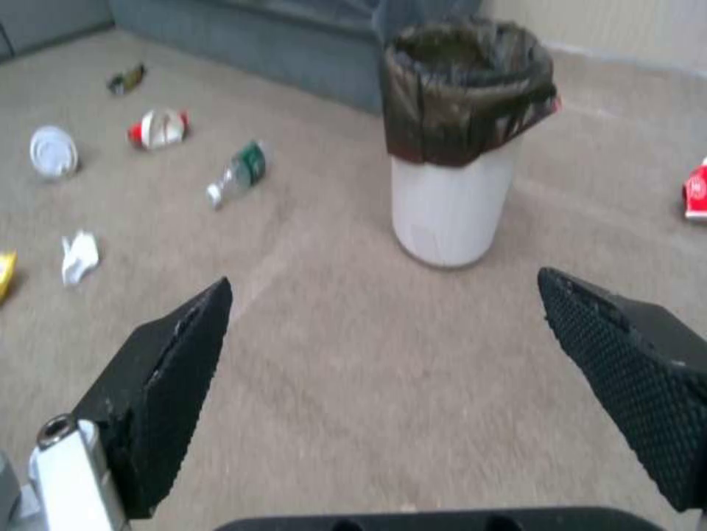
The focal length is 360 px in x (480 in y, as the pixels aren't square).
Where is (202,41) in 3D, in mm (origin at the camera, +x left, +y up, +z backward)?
(573, 650, -1369)

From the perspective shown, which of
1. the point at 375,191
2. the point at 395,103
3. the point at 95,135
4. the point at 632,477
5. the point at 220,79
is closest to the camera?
the point at 632,477

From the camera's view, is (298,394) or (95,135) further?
(95,135)

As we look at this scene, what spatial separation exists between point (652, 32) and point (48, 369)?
1844mm

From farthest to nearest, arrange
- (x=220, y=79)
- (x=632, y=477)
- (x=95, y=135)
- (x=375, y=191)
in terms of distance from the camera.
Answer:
(x=220, y=79) → (x=95, y=135) → (x=375, y=191) → (x=632, y=477)

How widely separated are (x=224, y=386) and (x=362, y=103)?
76.2 centimetres

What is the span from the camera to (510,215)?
2.380 ft

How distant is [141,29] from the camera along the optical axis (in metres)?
1.568

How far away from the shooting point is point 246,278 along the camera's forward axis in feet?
2.012

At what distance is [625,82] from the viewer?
1206 millimetres

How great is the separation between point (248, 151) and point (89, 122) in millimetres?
585

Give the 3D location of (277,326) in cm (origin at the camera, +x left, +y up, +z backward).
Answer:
(11.4, -6.6, -54.7)

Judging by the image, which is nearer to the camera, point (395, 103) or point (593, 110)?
point (395, 103)

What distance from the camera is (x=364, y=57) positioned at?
983 mm

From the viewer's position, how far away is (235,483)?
0.408 m

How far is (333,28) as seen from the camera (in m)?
1.000

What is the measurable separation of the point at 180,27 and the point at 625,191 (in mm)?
1545

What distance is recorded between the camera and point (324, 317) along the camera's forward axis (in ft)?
1.823

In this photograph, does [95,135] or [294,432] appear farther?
[95,135]

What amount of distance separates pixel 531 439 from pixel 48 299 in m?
0.748

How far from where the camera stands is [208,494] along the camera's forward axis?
0.401m

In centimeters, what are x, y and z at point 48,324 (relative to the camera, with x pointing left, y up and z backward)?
(47.7, -6.6, -55.8)

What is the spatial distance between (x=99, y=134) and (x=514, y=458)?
112.3 cm
